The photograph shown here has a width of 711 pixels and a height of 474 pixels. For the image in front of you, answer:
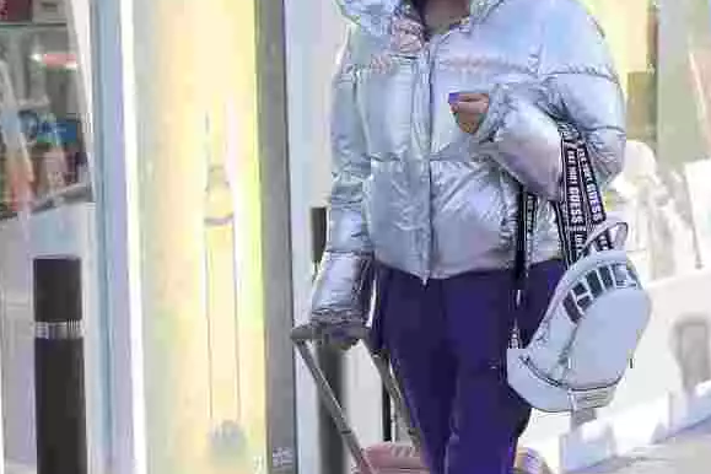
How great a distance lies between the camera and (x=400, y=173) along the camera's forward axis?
12220mm

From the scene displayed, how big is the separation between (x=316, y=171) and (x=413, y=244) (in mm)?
6936

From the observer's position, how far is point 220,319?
736 inches

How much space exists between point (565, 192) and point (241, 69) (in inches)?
268

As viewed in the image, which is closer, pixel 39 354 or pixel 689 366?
pixel 39 354

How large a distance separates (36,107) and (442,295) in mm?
4938

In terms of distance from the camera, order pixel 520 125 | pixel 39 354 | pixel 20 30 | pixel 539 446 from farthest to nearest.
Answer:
pixel 539 446, pixel 20 30, pixel 39 354, pixel 520 125

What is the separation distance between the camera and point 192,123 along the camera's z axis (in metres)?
18.4

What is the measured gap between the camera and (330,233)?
1262 cm

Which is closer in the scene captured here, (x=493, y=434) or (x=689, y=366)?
(x=493, y=434)

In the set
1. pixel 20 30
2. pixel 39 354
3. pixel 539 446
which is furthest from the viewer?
pixel 539 446

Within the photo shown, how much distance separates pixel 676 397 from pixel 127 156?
5117 millimetres

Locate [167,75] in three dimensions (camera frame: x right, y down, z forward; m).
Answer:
(-0.59, -0.50, 18.14)

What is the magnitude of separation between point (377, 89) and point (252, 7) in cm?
665

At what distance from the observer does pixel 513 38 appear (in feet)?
39.7

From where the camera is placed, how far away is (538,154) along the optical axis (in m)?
11.8

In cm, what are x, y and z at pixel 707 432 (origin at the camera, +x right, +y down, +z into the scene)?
(134, 75, 2209)

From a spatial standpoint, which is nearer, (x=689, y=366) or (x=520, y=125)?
(x=520, y=125)

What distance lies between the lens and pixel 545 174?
11889mm

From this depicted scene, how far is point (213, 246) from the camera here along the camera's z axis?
18.6 m

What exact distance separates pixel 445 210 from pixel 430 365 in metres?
0.42

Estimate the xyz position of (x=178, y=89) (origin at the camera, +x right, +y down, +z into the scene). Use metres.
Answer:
(-0.56, -0.46, 18.23)

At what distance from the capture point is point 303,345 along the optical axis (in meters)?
12.6
